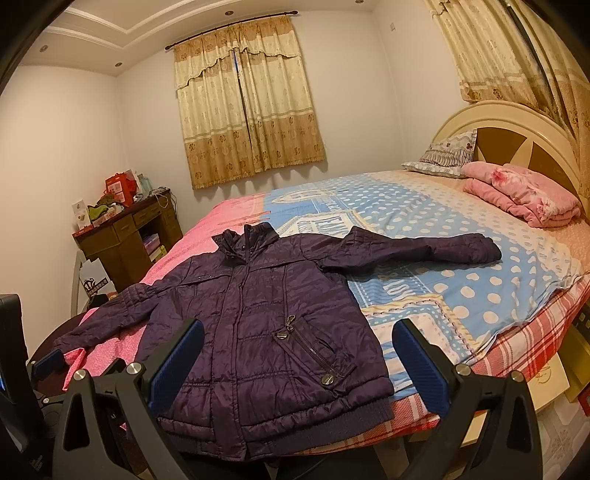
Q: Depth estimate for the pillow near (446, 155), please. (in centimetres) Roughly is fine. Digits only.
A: 121
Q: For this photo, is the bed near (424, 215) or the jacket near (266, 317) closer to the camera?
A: jacket
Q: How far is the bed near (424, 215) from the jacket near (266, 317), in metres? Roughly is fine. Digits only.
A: 0.60
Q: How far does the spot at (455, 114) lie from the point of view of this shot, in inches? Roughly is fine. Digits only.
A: 44
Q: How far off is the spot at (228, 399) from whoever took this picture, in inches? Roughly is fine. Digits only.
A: 10
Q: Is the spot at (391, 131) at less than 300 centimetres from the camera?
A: yes
